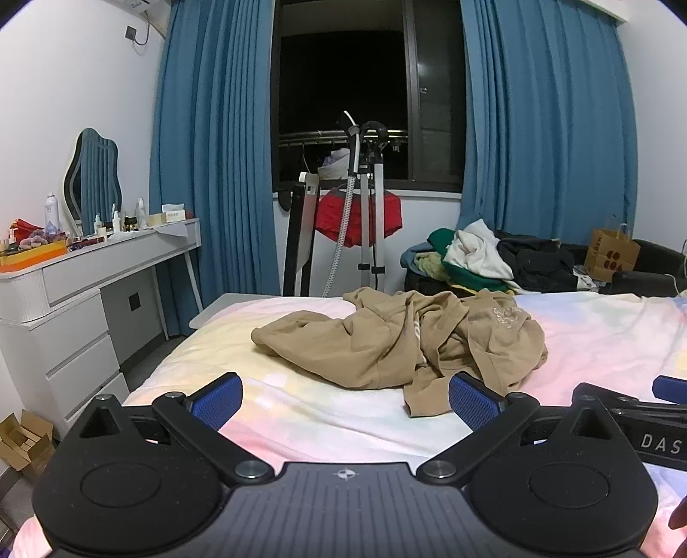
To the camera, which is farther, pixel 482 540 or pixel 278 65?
pixel 278 65

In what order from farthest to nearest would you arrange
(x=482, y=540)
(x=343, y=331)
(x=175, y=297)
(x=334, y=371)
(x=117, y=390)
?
(x=175, y=297)
(x=117, y=390)
(x=343, y=331)
(x=334, y=371)
(x=482, y=540)

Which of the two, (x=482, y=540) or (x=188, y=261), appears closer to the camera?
(x=482, y=540)

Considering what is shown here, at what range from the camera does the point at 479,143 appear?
56.69 inches

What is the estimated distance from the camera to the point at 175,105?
5.016ft

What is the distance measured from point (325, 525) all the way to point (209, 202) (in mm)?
1951

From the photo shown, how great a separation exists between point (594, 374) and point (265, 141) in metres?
1.80

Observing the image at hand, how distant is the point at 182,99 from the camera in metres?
1.52

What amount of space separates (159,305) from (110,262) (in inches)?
36.76

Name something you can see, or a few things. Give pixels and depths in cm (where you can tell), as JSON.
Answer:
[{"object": "white dressing table", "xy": [86, 279], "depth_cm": 85.5}, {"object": "garment steamer stand", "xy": [369, 215]}, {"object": "paper bag", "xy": [612, 256], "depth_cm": 135.1}, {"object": "pastel bed sheet", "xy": [301, 412], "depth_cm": 35.8}, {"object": "crumpled tan garment", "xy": [399, 339], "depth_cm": 45.2}]

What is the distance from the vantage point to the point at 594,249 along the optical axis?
1.45 m

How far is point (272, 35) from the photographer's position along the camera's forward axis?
141.8 cm

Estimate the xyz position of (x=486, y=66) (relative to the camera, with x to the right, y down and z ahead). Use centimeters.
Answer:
(77.6, -129.1, 130.9)

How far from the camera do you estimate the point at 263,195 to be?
1700 mm

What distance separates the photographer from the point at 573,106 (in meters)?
1.30

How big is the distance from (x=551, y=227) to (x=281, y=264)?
64.80 inches

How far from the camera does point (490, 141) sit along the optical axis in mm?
1453

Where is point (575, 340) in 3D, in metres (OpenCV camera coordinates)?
(0.429, 0.077, 0.488)
